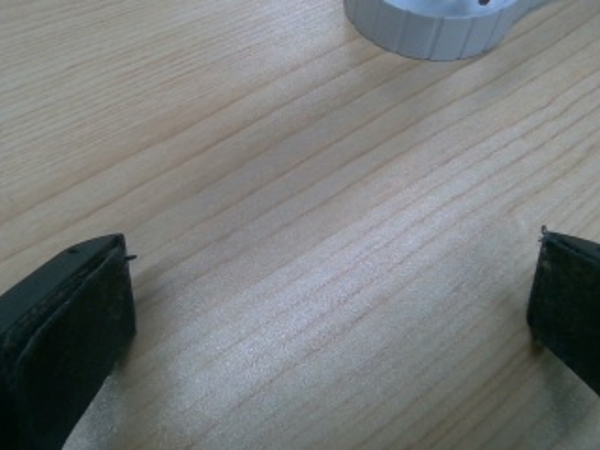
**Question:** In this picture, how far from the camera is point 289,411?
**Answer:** Approx. 8.7 centimetres.

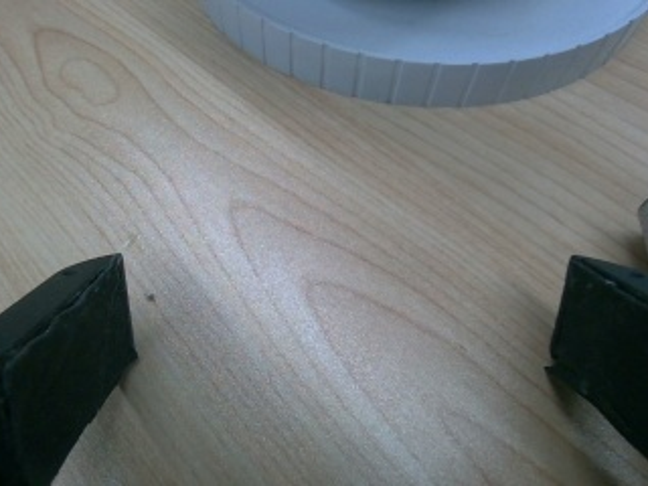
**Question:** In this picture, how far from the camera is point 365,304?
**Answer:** Approx. 10.1 centimetres.

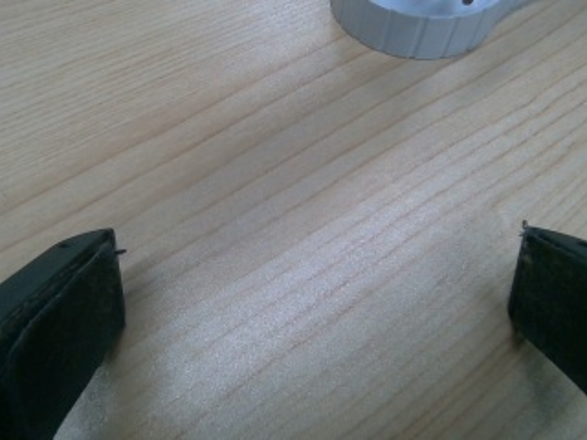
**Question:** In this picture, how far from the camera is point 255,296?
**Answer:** Approx. 9.8 centimetres.

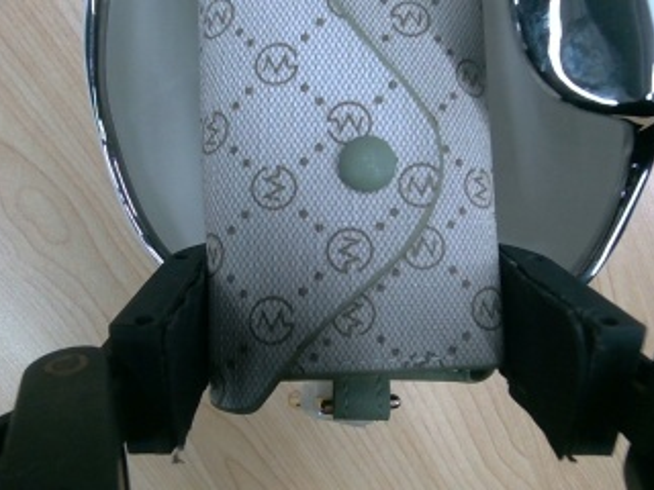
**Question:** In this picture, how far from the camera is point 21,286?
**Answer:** Approx. 17.0 centimetres.

